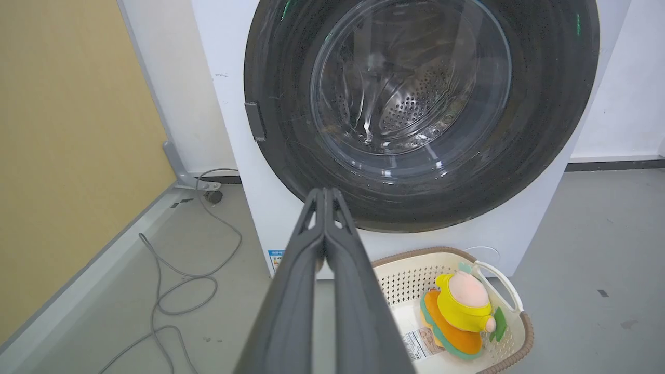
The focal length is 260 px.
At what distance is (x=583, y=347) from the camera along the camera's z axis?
19.09 inches

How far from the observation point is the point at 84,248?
713 millimetres

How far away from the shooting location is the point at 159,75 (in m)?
0.927

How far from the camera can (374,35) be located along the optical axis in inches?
15.02

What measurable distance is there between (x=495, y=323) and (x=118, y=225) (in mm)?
1068

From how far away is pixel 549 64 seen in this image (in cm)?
33.2

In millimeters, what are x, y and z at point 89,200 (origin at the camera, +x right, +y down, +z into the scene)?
(-705, 61, 723)

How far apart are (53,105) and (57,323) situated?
0.573 meters

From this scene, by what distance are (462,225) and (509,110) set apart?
246 millimetres

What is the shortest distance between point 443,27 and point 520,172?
26.0 centimetres

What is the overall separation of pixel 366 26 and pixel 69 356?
3.137 ft

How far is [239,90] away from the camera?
40.4 centimetres

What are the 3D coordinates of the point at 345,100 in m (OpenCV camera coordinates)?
(0.027, -0.138, 0.446)

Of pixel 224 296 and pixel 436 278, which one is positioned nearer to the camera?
pixel 436 278

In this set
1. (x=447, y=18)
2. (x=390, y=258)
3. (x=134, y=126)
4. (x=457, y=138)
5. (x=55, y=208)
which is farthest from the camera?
(x=134, y=126)

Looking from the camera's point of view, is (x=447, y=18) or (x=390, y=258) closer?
(x=447, y=18)

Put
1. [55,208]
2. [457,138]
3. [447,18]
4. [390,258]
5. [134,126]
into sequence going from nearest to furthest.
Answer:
[447,18] → [457,138] → [390,258] → [55,208] → [134,126]

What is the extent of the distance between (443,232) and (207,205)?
911 millimetres

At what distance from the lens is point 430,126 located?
462 millimetres

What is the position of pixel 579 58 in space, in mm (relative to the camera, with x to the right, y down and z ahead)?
(326, -158, 313)

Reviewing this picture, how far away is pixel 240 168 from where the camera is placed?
1.582 ft

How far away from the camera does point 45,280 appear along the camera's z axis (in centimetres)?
60.9
